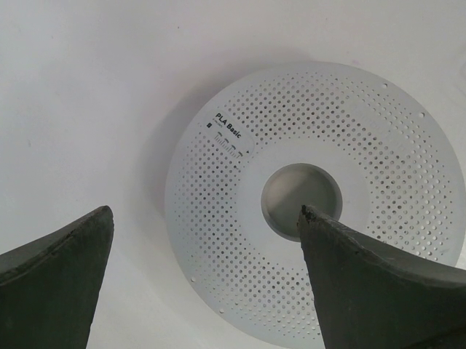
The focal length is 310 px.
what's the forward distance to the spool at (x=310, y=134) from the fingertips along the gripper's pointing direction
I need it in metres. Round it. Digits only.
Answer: 0.08
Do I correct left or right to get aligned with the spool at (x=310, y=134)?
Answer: right
